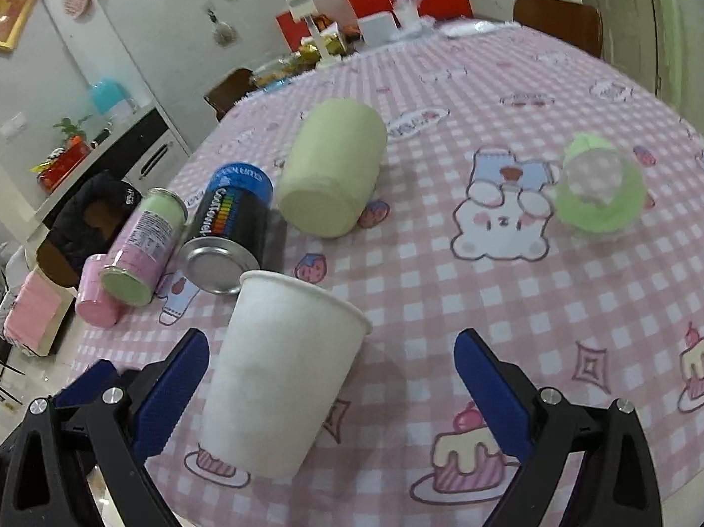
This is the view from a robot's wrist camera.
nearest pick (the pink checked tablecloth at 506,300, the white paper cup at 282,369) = The white paper cup.
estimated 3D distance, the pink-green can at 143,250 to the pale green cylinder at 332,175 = 212 mm.
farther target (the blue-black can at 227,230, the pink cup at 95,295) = The pink cup.
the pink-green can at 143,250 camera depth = 272 mm.
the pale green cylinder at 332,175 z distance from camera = 198 mm.
